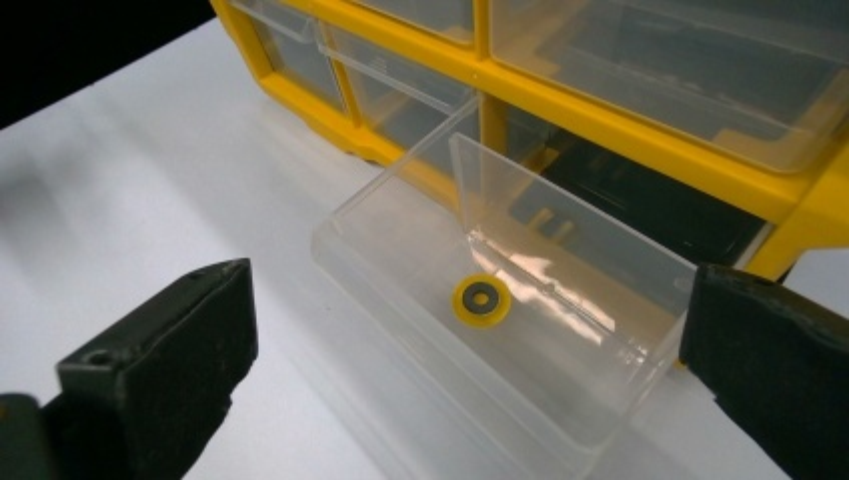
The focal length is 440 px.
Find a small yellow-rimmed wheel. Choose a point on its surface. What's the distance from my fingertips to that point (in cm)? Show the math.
Where the fingertips would meet: at (458, 265), depth ≈ 11.2 cm
Small yellow-rimmed wheel: at (481, 293), depth ≈ 22.4 cm
Ahead = object depth - fingertip depth = 22.4 - 11.2 = 11.2 cm
Right of the fingertips ≈ 2.1 cm
Down from the fingertips ≈ 2.1 cm
Distance = √(ahead² + right² + down²) = √(11.2² + 2.1² + 2.1²) = 11.6 cm
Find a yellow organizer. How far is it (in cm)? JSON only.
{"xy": [791, 191], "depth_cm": 12.3}
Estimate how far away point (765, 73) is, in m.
0.111
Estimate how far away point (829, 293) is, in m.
0.222
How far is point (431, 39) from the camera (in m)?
0.197
